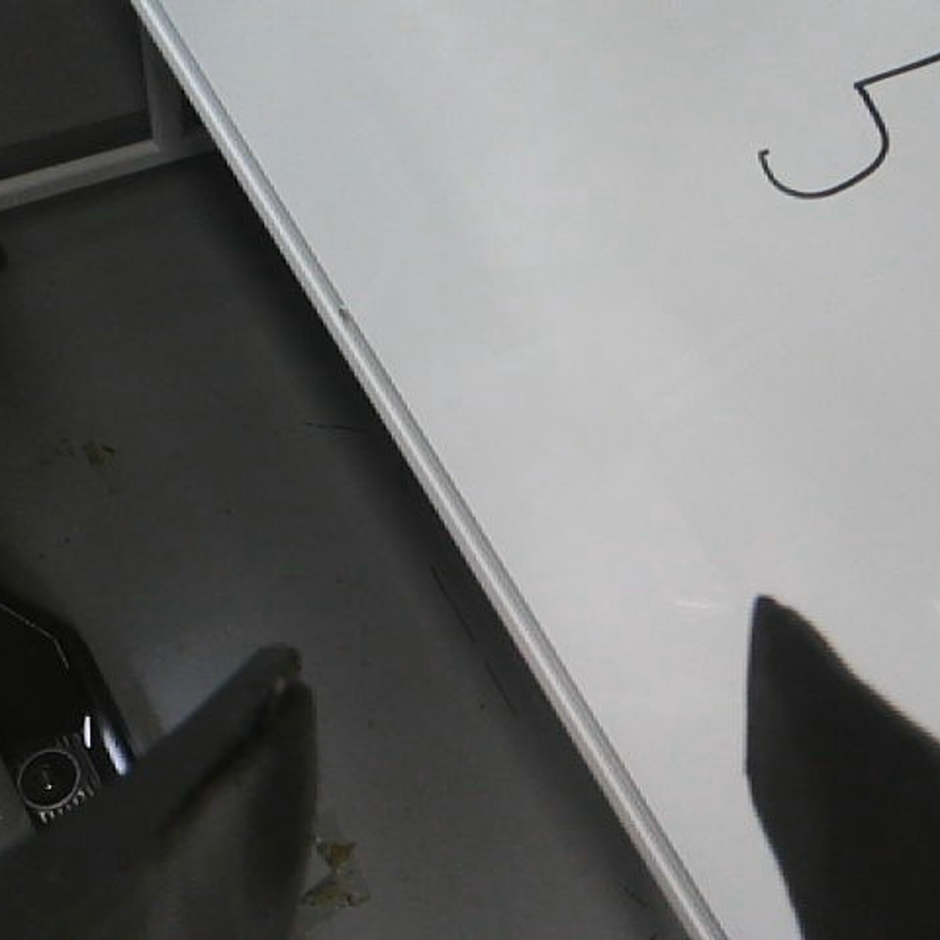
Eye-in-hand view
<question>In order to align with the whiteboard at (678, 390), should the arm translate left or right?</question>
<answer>Right.</answer>
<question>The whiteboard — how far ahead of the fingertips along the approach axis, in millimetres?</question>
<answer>Around 297 mm.</answer>
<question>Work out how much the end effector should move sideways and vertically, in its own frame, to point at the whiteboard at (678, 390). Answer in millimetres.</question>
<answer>63 mm to the right and 51 mm down.</answer>
